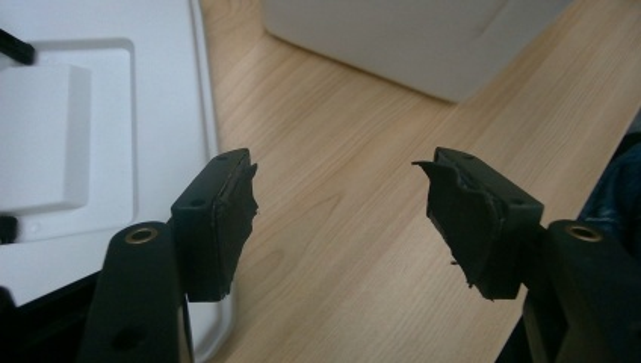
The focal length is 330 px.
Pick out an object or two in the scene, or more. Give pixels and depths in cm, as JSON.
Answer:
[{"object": "lid", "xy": [91, 136], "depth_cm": 17.3}, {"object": "box wall", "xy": [407, 37], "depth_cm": 19.3}]

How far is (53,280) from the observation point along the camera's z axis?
0.14 m

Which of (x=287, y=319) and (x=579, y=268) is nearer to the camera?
(x=579, y=268)

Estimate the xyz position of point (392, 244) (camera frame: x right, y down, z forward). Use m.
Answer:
(0.042, 0.037, 0.195)

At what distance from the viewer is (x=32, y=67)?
0.17 m

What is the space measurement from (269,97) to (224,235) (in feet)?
0.51

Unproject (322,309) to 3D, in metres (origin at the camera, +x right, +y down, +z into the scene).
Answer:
(0.001, 0.069, 0.177)

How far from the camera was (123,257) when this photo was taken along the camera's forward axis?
0.218ft

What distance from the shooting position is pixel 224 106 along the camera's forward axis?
8.24 inches

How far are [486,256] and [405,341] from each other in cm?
12.0

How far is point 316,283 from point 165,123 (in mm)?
120

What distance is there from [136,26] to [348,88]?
13.6 cm

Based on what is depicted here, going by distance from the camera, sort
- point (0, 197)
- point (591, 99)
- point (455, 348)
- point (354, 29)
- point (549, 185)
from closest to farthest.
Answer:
1. point (0, 197)
2. point (455, 348)
3. point (354, 29)
4. point (549, 185)
5. point (591, 99)

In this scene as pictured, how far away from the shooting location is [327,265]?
185 millimetres

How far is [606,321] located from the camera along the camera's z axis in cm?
5.0

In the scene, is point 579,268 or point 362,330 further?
point 362,330

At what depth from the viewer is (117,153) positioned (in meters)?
0.17

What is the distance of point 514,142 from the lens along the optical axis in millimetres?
236
